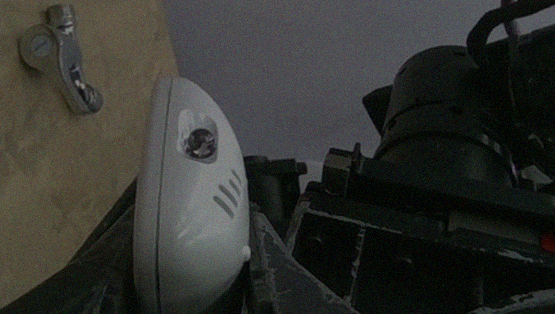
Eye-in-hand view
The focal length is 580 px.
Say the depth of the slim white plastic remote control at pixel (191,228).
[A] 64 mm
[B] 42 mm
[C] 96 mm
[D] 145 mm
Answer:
C
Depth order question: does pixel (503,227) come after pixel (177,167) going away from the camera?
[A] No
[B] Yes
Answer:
B
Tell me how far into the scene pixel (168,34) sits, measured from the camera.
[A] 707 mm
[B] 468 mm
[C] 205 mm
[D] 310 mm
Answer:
A
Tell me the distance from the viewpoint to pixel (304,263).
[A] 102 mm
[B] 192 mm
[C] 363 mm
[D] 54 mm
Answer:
B
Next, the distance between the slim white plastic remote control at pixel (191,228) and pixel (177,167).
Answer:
12 mm
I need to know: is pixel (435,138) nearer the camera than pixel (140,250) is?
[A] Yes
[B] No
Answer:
B
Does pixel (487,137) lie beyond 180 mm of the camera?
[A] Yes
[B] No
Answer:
A
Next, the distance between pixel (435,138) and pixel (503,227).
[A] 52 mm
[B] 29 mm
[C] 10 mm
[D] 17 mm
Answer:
A
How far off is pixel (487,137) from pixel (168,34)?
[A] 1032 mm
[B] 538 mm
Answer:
B
